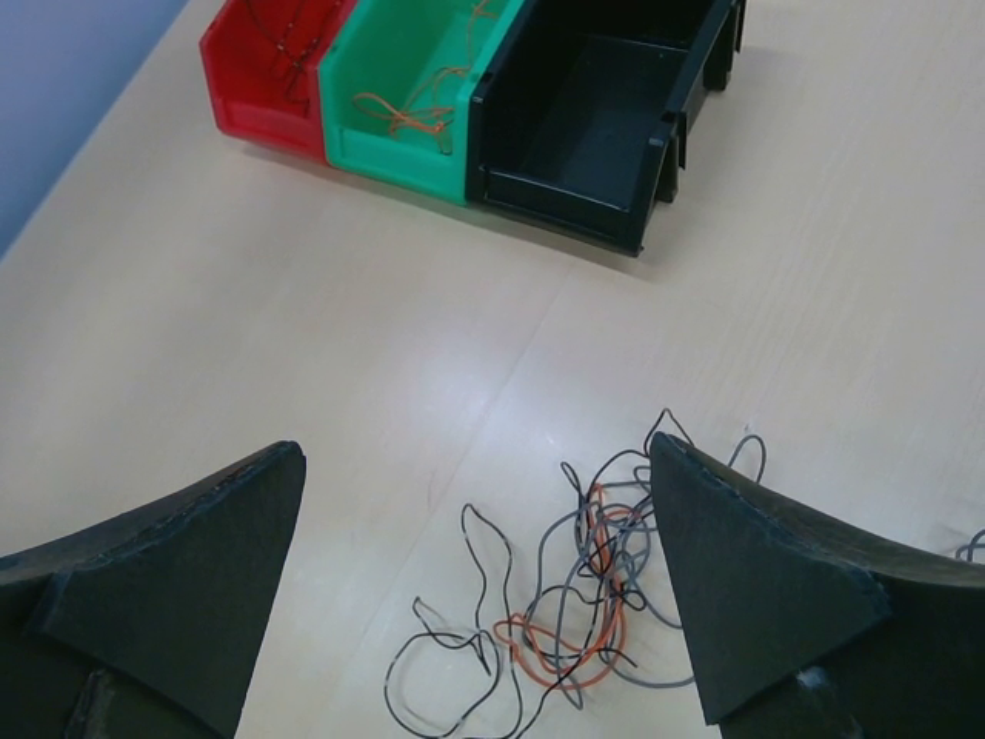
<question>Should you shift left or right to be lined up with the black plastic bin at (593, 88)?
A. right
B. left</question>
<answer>A</answer>
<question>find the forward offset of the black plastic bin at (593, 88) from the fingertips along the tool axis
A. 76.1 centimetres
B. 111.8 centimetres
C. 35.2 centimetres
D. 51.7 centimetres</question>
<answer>C</answer>
